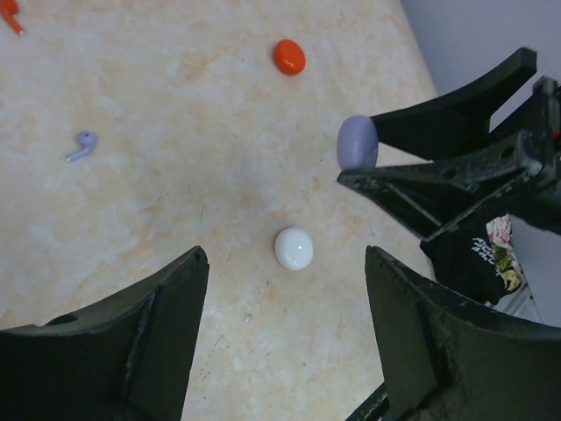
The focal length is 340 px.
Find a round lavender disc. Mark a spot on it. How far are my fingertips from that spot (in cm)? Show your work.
Where the fingertips would meet: pixel (287, 255), depth ~ 14.9 cm
Round lavender disc: pixel (357, 138), depth ~ 24.7 cm
Forward = object depth - fingertip depth = 24.7 - 14.9 = 9.8 cm
Right of the fingertips ~ 5.1 cm
Down from the fingertips ~ -7.2 cm
Straight-line distance = sqrt(forward**2 + right**2 + down**2) = sqrt(9.8**2 + 5.1**2 + (-7.2)**2) = 13.2 cm
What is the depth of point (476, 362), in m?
0.064
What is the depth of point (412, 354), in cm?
9.6
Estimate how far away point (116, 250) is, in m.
0.304
